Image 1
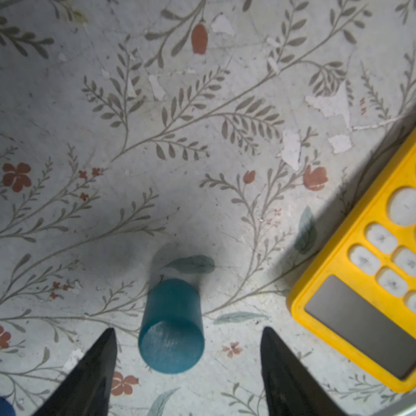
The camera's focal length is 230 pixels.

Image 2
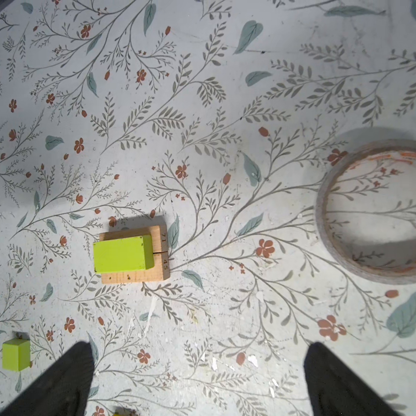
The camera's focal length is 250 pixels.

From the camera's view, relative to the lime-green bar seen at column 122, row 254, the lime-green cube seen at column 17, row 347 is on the left.
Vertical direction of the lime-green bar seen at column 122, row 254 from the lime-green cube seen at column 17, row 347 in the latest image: up
